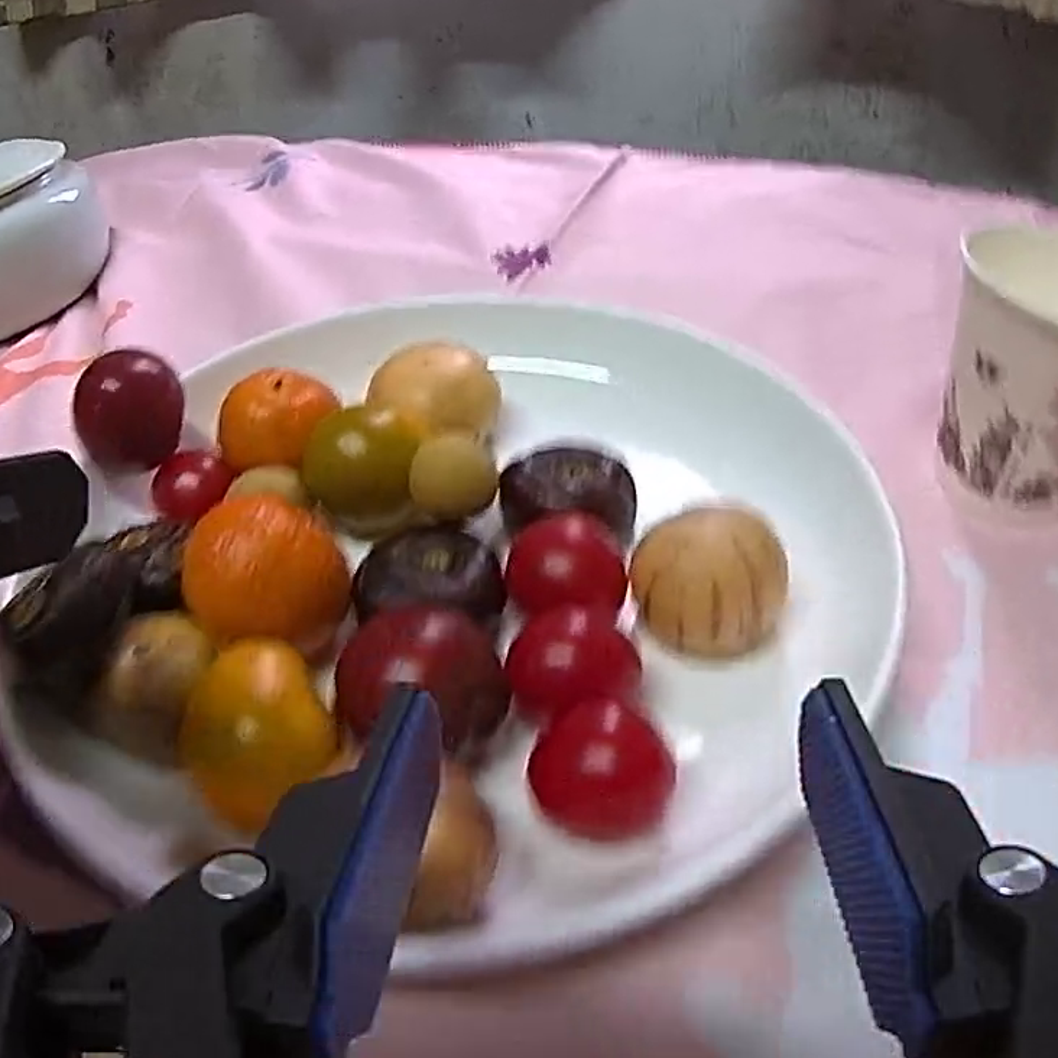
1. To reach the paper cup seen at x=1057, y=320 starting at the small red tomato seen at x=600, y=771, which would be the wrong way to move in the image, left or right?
left
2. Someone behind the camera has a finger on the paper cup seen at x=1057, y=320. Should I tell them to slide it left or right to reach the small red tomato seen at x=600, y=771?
left
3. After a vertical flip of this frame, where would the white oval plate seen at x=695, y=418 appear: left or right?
right
